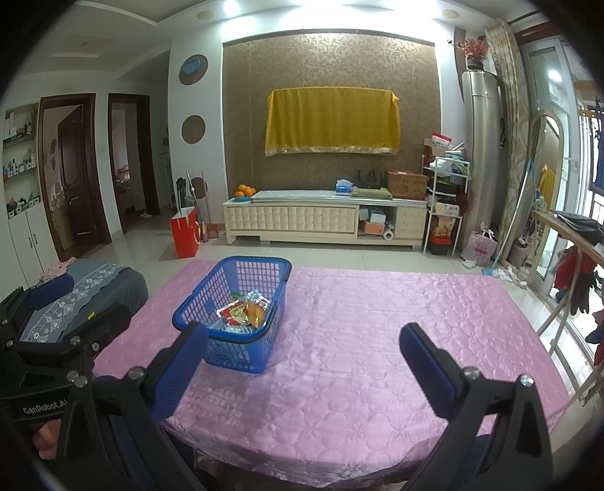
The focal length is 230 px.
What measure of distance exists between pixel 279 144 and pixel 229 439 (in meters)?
2.03

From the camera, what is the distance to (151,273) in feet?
5.25

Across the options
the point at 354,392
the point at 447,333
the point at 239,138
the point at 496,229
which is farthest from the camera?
the point at 239,138

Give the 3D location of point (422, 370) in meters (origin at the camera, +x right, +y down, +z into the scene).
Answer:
(0.052, 0.050, 0.082)

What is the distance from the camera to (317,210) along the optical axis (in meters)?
1.80

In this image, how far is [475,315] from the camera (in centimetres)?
49.0

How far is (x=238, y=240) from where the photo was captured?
2.09 meters

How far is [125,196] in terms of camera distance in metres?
3.41

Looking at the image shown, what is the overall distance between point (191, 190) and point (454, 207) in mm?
2436

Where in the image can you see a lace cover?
(87, 298)

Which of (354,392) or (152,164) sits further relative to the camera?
(152,164)

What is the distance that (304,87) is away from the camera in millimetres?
1598

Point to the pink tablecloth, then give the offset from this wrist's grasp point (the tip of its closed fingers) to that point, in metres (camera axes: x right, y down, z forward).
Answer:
(359, 321), offset (0.131, 0.118, 0.393)

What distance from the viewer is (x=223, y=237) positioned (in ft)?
7.17

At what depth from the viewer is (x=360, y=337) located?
18.80 inches

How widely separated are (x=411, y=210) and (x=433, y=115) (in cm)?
97.0

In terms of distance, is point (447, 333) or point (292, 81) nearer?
point (447, 333)

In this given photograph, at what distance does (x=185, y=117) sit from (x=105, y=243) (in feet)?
6.42

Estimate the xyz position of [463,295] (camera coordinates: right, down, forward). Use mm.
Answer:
(486, 119, 573)

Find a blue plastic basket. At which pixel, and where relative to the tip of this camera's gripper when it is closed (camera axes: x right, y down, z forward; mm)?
[196, 302], offset (-219, 57, 298)
